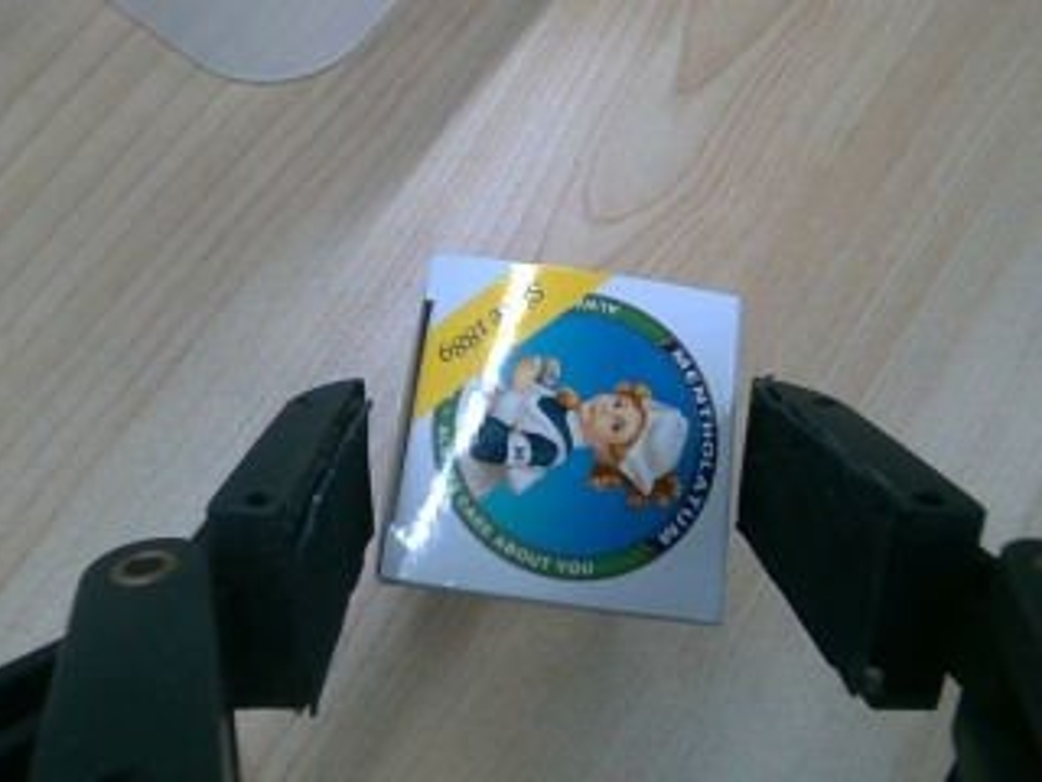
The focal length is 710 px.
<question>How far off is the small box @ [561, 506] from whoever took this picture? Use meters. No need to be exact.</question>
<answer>I'd estimate 0.10 m.</answer>
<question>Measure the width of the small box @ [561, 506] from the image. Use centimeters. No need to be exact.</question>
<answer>I'd say 4 cm.</answer>
